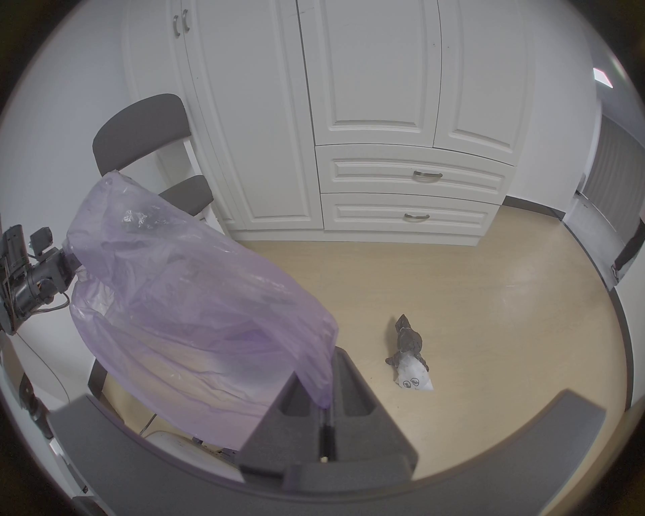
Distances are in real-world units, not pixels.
distance from the spot at pixel (198, 167) to the spot at pixel (182, 197) is roughly 27 cm
Comparing the spot at pixel (182, 197) with the spot at pixel (231, 234), the object at greater depth is the spot at pixel (231, 234).
The camera is separated from the spot at pixel (198, 167) by 55 cm.
The camera's distance to the spot at pixel (439, 248) comes out to 75 cm.
The camera sees the spot at pixel (416, 139) at a depth of 46 cm.
